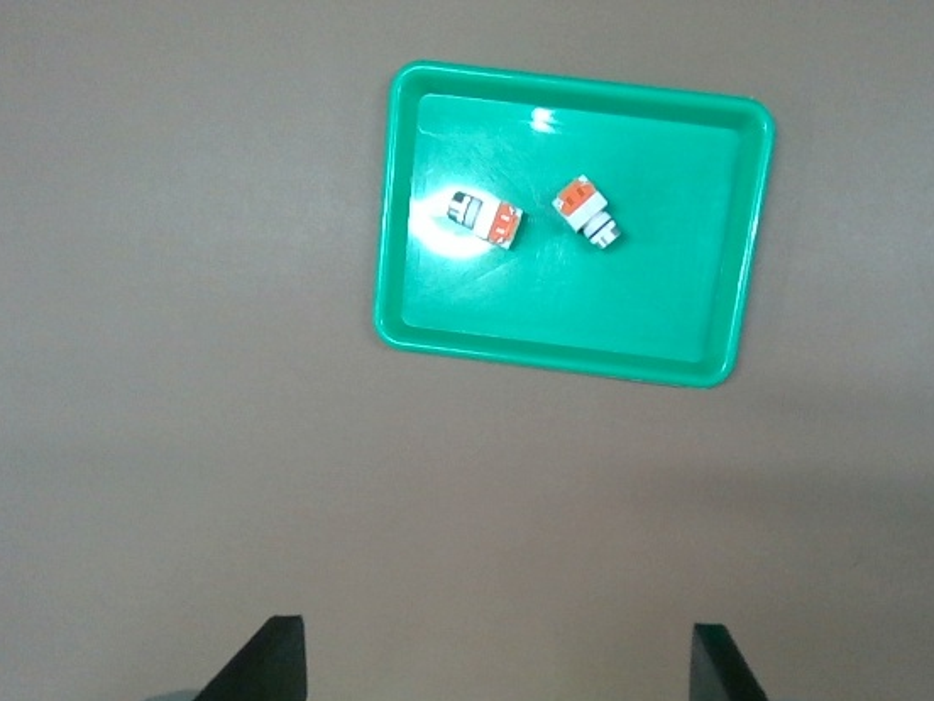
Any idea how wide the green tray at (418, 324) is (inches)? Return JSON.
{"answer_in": 13.3}
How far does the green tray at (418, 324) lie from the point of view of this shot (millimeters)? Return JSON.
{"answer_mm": 635}
